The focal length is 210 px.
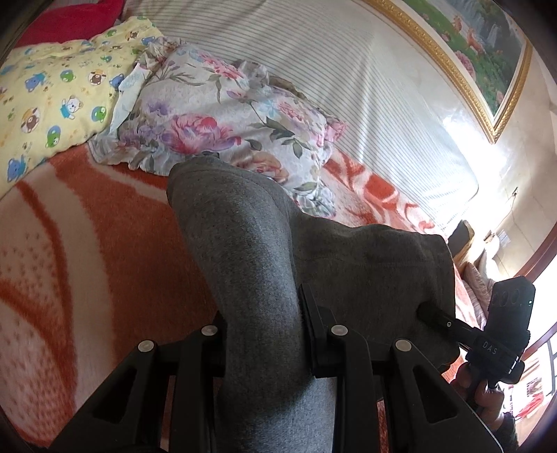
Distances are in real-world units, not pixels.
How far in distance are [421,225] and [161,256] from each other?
83.6 cm

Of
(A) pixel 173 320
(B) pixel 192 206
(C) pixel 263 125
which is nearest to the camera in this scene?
(B) pixel 192 206

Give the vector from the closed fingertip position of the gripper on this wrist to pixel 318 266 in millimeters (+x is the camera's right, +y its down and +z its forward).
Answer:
(36, -9, 42)

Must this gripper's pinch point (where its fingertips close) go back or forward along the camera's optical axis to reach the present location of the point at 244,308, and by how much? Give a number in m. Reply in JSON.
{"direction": "back", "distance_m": 0.039}

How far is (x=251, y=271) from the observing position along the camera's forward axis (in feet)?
0.339

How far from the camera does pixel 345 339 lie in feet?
0.257

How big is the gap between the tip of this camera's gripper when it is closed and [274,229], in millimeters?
39

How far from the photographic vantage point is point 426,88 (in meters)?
0.403

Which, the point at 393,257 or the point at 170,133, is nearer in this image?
the point at 393,257

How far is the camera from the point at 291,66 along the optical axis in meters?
0.354

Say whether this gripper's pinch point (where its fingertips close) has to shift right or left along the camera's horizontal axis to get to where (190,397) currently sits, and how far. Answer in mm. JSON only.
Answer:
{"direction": "left", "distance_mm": 26}

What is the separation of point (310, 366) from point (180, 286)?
161 millimetres

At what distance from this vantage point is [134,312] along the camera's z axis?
0.159m

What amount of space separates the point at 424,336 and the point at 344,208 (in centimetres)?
33.0

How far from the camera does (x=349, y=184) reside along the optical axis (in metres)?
0.561

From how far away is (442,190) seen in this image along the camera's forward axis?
62.2cm

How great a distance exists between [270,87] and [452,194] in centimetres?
79.5

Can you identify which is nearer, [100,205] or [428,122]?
[100,205]

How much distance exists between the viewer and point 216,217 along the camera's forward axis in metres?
0.118

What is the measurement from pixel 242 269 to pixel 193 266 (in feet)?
0.448

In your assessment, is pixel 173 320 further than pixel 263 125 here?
No

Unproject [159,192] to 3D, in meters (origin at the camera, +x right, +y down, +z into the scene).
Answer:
(-0.148, -0.053, 0.245)

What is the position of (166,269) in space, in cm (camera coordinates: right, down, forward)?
(-11.2, 3.7, 20.1)

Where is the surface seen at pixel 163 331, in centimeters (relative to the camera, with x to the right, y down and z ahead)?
(-10.1, 8.9, 16.3)

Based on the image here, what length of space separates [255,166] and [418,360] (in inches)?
12.59

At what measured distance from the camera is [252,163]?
320 millimetres

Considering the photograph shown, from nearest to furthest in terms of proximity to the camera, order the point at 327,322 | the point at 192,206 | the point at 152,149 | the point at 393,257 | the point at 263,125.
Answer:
the point at 327,322 → the point at 192,206 → the point at 393,257 → the point at 152,149 → the point at 263,125
